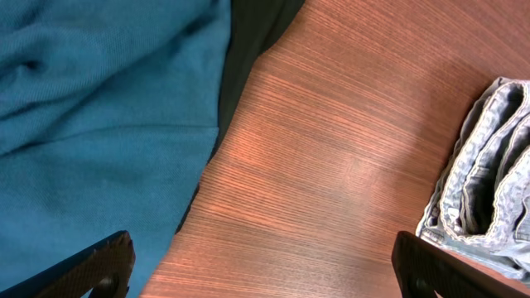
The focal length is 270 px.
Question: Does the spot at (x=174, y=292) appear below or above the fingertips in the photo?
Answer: Below

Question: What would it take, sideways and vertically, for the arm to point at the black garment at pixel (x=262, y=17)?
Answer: Left 0.2 centimeters and up 7.3 centimeters

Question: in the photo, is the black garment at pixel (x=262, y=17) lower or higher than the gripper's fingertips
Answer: Higher

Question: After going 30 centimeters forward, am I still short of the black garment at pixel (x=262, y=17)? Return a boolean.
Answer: False

